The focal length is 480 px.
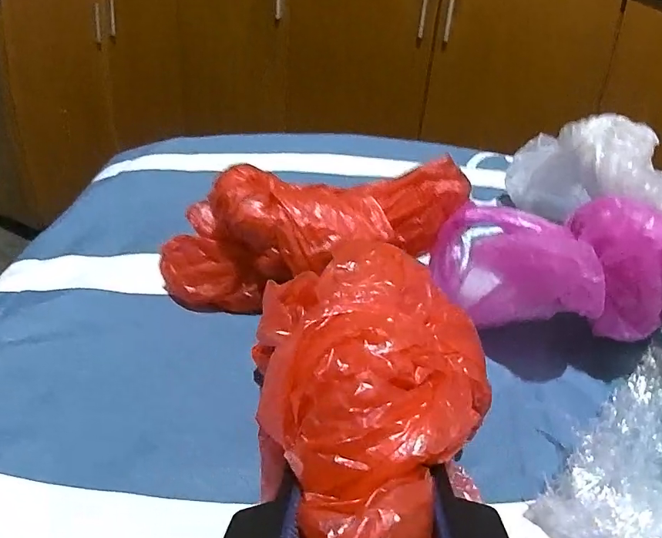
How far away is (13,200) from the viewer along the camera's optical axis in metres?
1.112

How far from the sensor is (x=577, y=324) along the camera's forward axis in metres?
0.213

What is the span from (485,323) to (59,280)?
0.212 metres

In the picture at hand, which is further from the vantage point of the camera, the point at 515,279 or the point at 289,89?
the point at 289,89

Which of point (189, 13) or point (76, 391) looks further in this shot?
point (189, 13)

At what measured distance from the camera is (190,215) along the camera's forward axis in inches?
8.47

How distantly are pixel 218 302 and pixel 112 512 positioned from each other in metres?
0.102

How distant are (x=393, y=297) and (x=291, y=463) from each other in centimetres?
5.0

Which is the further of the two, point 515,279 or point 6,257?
point 6,257

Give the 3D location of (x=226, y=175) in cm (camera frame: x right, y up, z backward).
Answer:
(-4.4, 4.0, -19.3)

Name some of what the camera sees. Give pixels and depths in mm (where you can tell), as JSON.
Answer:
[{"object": "crumpled red plastic bag", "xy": [368, 372], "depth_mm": 105}, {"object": "blue striped table", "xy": [75, 387], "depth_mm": 171}, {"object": "magenta bag", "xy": [568, 263], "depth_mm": 159}, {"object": "clear bag", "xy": [599, 155]}]

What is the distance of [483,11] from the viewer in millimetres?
887

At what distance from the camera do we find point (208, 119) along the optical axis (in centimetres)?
138.8

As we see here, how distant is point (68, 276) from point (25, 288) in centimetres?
2.7

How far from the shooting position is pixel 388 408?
0.100m

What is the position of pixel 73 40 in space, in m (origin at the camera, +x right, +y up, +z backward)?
(-0.636, 0.590, -0.957)

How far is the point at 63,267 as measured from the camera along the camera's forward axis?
0.233 metres

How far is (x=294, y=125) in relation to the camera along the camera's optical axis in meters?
1.267
